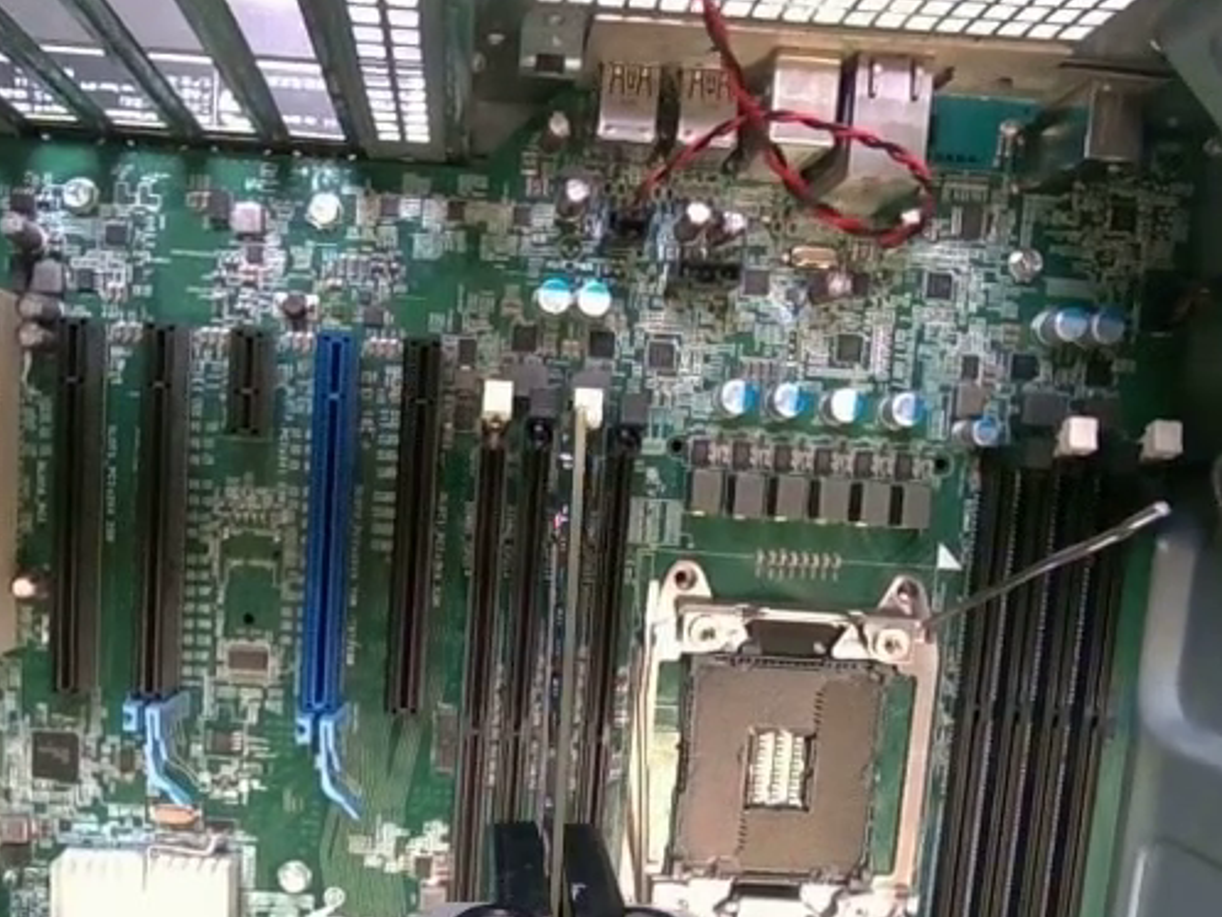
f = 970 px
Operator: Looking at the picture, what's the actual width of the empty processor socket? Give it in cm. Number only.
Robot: 4.9
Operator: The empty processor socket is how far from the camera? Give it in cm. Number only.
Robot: 24.4
